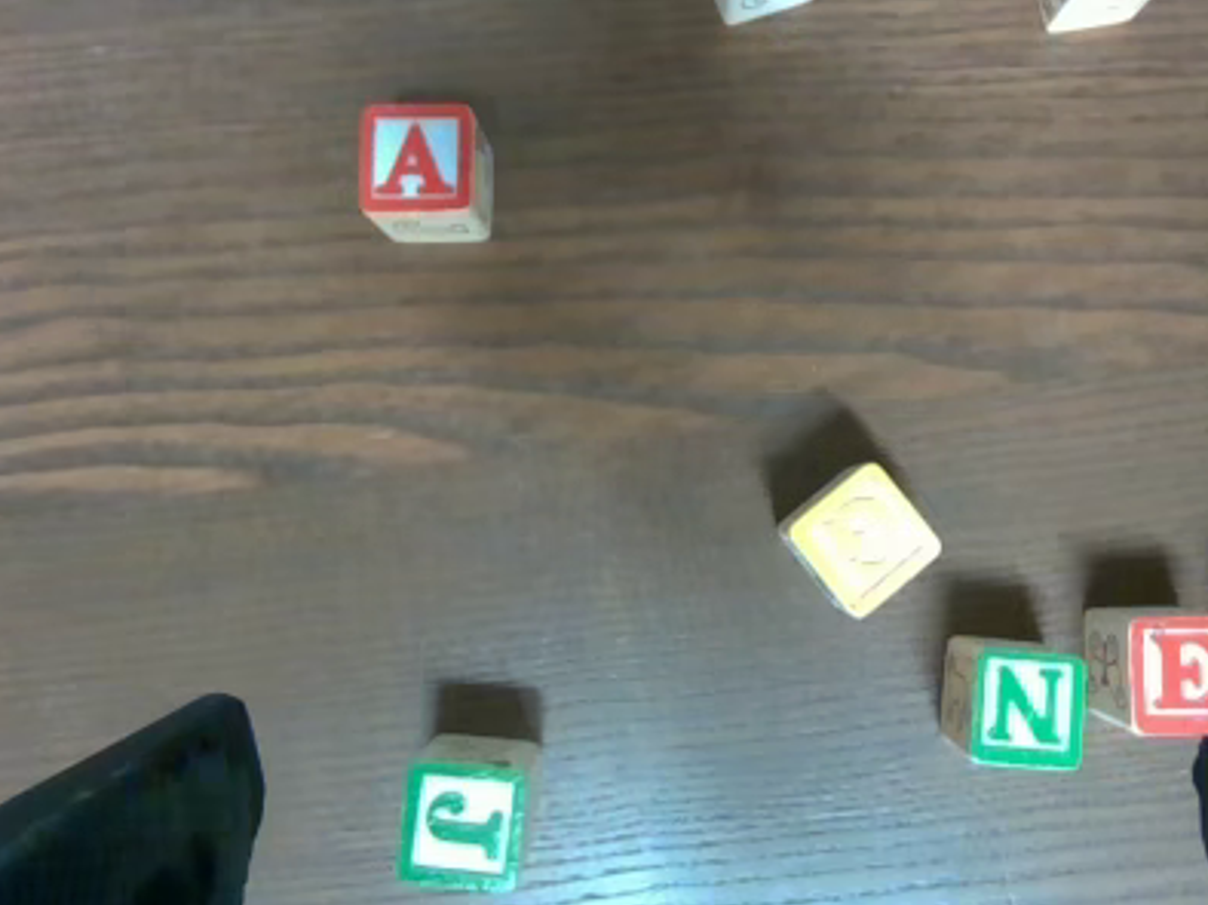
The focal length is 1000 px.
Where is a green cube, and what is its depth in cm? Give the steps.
Pixel: (473, 774)
Edges: (407, 806), (526, 819)
Apparent size = sqrt((526 - 407)**2 + (819 - 806)**2) = 120 px
Physical size ~ 3.0 cm
Distance = focal length * physical size / apparent size = 1000 * 3.0 / 120 = 25.0 cm
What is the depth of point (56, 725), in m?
0.275
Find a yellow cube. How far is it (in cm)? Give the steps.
Pixel: (860, 538)
Edges: (824, 492), (900, 588)
Apparent size = sqrt((900 - 824)**2 + (588 - 492)**2) = 122 px
Physical size ~ 3.2 cm
Distance = focal length * physical size / apparent size = 1000 * 3.2 / 122 = 26.2 cm
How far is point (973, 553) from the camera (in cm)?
29.2
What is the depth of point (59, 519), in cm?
28.0
